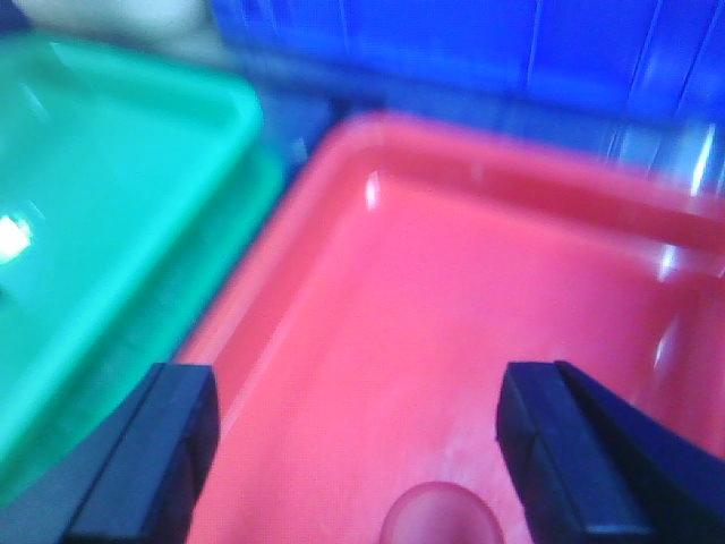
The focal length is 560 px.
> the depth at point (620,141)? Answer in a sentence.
The distance between the lens and point (620,141) is 0.367 meters.
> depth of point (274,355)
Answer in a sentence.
The camera's distance to point (274,355) comes out to 0.302 meters.
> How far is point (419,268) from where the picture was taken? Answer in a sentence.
The camera's distance to point (419,268) comes out to 0.325 meters.
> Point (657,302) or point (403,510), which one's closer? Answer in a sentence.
Of point (403,510) and point (657,302), the one in front from the camera's view is point (403,510).
